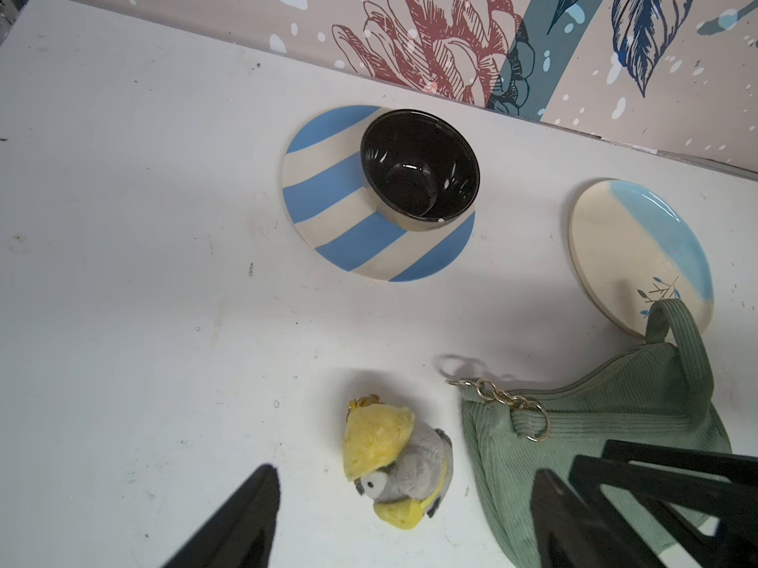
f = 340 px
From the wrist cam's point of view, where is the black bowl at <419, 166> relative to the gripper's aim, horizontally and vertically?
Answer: right by 0.5 inches, then up by 1.6 inches
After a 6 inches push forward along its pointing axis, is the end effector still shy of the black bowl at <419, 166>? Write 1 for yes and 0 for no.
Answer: 1
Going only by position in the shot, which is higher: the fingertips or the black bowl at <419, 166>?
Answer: the black bowl at <419, 166>
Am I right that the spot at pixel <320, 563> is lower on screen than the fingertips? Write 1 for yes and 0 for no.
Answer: 1
